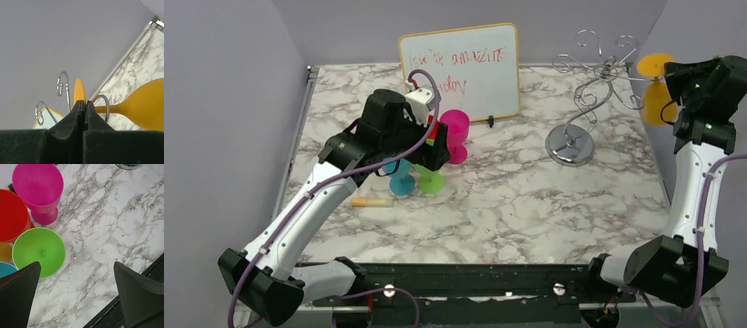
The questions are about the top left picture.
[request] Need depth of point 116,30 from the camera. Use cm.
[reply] 54.3 cm
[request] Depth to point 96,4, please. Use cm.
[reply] 46.4 cm
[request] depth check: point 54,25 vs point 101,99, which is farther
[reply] Point 101,99
